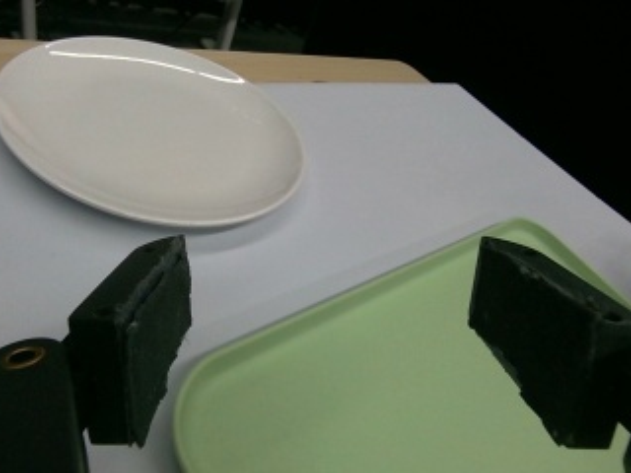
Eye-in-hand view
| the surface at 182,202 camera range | 26.9 centimeters |
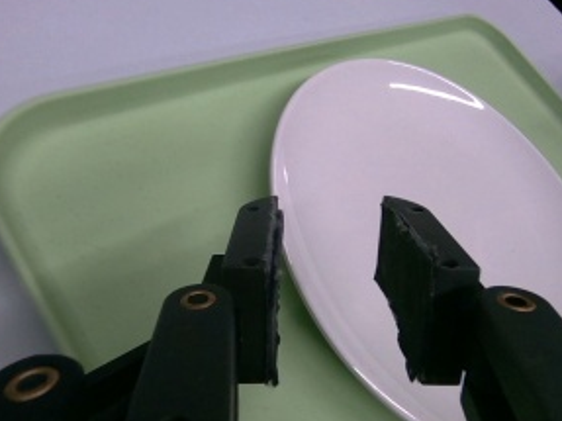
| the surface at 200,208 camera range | 17.2 centimeters |
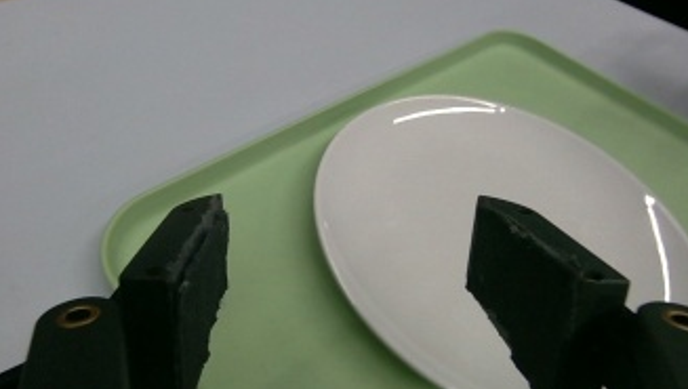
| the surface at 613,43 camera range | 46.7 centimeters |
